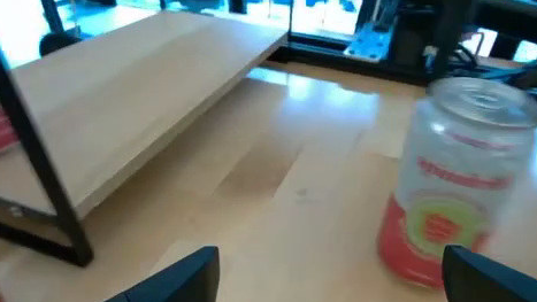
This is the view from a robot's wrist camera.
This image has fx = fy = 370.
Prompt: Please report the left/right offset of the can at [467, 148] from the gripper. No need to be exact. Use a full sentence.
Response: For the fingers to line up with the can at [467, 148], the hand should shift 8 centimetres right.

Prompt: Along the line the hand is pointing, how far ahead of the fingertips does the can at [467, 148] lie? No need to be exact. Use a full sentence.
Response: In the gripper's forward direction, the gap from the tips to the can at [467, 148] measures 8 centimetres.

